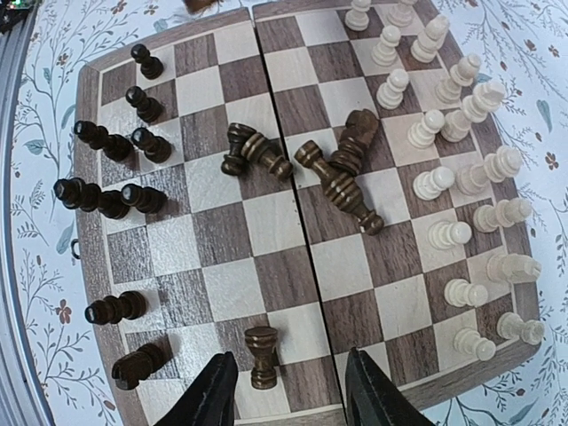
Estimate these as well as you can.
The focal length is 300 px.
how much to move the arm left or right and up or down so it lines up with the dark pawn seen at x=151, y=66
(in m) 0.088 to the left / 0.101 up
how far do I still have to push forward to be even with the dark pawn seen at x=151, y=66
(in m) 0.130
